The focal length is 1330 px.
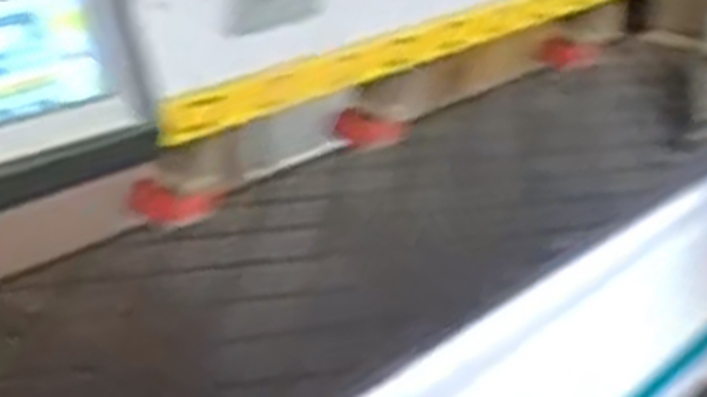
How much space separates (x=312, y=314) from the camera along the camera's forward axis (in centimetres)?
155.4

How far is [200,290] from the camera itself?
1.546m

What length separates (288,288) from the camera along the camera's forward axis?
157.1 cm

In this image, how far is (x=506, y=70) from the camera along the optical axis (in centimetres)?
225.4

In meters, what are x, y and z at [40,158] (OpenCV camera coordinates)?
(-0.238, -0.030, 1.001)

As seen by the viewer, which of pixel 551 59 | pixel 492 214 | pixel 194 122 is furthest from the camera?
pixel 551 59

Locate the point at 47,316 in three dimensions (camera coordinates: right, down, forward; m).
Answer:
(-0.331, 0.128, 1.431)

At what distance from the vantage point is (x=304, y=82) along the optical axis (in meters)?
1.411

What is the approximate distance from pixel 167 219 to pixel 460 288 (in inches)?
15.37

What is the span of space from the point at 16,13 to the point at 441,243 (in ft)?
2.709

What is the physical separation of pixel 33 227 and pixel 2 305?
19.1 centimetres

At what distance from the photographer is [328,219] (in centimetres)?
177.0

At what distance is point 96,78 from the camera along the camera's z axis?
1048 millimetres

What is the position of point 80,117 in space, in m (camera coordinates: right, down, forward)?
(-0.211, -0.063, 1.021)

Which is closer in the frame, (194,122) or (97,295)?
(194,122)

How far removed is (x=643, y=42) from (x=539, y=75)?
0.673 m

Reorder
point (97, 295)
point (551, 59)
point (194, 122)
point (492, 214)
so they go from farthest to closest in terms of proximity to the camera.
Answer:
point (551, 59) → point (492, 214) → point (97, 295) → point (194, 122)

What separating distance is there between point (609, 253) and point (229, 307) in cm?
62.3

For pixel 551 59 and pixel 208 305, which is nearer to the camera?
pixel 208 305

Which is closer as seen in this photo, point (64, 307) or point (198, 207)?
point (64, 307)

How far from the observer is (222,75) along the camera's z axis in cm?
137.1

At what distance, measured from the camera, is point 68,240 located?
161.8 cm

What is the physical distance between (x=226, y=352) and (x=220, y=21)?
0.381m
